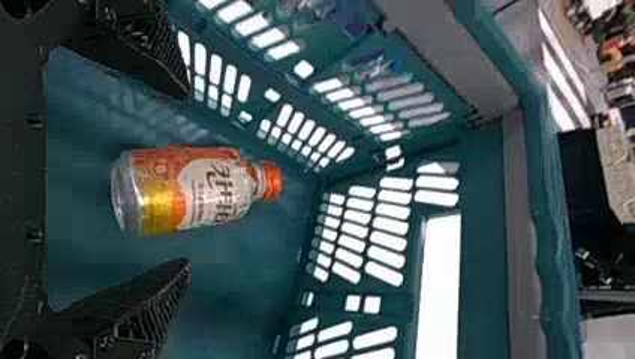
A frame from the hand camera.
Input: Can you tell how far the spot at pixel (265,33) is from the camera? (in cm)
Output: About 22.1 cm.
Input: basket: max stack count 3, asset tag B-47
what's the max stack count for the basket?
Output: The basket's max stack count is 3.
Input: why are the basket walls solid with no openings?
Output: They aren't solid, the basket walls have rows of slots cut through them.
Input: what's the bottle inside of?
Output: It's inside a teal plastic basket with slotted walls.
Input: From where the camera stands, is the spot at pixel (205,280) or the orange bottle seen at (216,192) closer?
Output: The orange bottle seen at (216,192).
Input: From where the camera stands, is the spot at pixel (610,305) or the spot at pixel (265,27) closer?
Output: The spot at pixel (265,27).
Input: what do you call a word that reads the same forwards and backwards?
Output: It's called a palindrome.
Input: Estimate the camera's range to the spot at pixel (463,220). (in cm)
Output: About 22.7 cm.
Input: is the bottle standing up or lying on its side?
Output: It's lying on its side.
